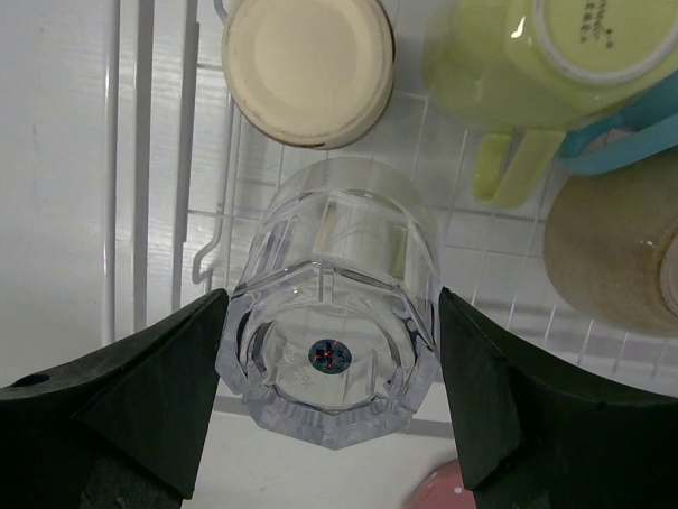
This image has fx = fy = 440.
How far from the camera would you say the tan-looking bowl located at 619,251 is?
1. 531 millimetres
2. 337 millimetres
3. 834 millimetres
4. 215 millimetres
4
What depth does the camera see the light-blue mug located at 641,138 at?
1. 183 millimetres
2. 383 millimetres
1
whats closer to the camera the yellow-green mug located at 551,48 or the upturned small cup located at 307,59
1. the yellow-green mug
2. the upturned small cup
1
How far is the upturned small cup located at 307,59 from the yellow-green mug located at 551,48?
1. 115 millimetres
2. 82 millimetres
2
Out of the spot at pixel 228,345 and the spot at pixel 244,102, which one is the farther away?
1. the spot at pixel 228,345
2. the spot at pixel 244,102
2
From where this photo was taken, how far away is the spot at pixel 613,298?
1. 224 millimetres
2. 327 millimetres
1
What's the distance to the spot at pixel 595,14 from the camera position?
1. 262 millimetres
2. 129 millimetres
2
How far does the tan-looking bowl located at 619,251 sit from the spot at pixel 228,345?
1. 193 millimetres
2. 125 millimetres
1
